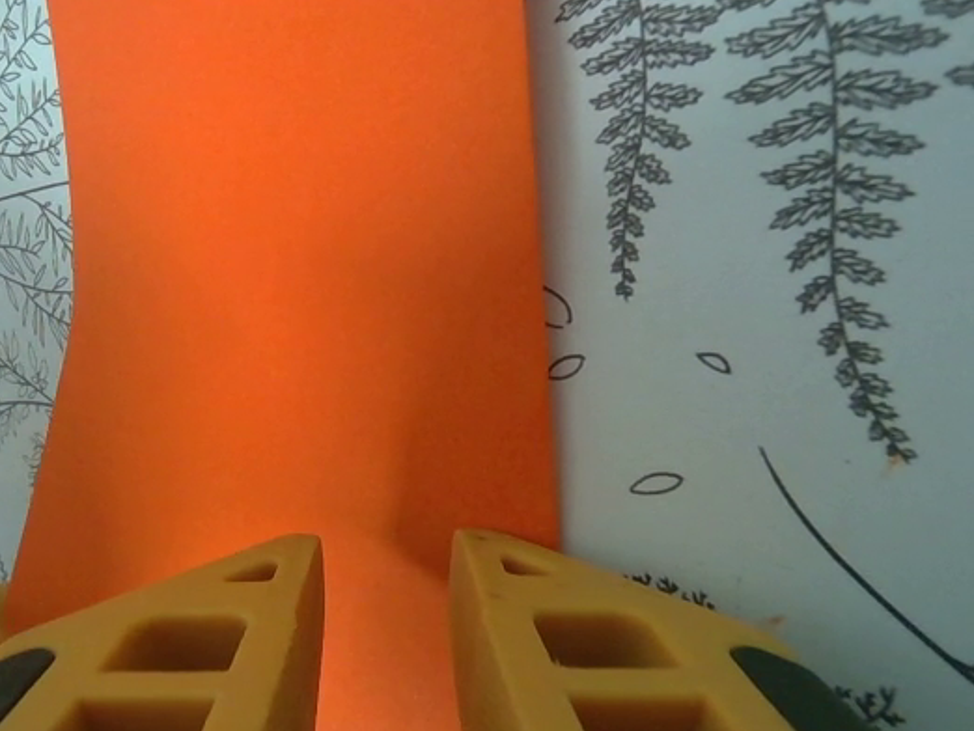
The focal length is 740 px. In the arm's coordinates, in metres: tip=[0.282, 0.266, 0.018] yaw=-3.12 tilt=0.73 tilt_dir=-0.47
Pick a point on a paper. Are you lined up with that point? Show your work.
Paper: at (292, 193)
Where the gripper would land if lowered vertically: (415, 555)
Gap right in the picture ≈ -0.021 m
Gap up in the picture ≈ 0.048 m
Picture right, in the arm's axes = (cos(yaw), sin(yaw)) = (cos(-3.12), sin(-3.12)) = (-1.000, -0.022)
Picture up, in the arm's axes = (-sin(yaw), cos(yaw)) = (0.022, -1.000)
Move = gap right * picture right + gap up * picture up = -0.021 * (-1.000, -0.022) + 0.048 * (0.022, -1.000) = (0.022, -0.048) m
New position = tip + move = (0.282, 0.266) + (0.022, -0.048) = (0.304, 0.218) m
Length of the move = sqrt(0.022^2 + (-0.048)^2) = 0.053 m
Lined up (within 0.02 m)? 0.053 >= 0.02, so no
